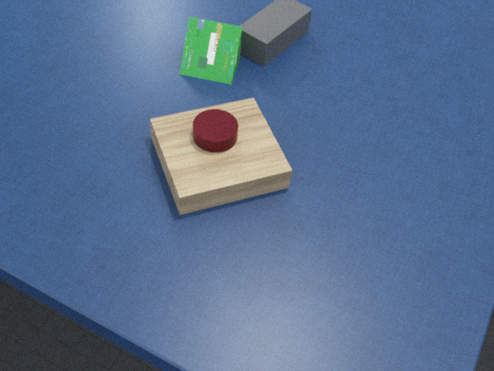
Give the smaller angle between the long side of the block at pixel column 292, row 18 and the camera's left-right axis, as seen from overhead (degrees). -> 52 deg
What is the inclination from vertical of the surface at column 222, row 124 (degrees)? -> 90 deg
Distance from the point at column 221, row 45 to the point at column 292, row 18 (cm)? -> 11cm
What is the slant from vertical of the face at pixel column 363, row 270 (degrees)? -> 90 deg
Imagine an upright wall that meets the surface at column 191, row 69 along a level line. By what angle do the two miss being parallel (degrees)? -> 44 deg
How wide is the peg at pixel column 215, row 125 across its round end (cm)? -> 5cm
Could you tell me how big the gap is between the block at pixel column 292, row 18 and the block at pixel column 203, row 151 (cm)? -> 9cm
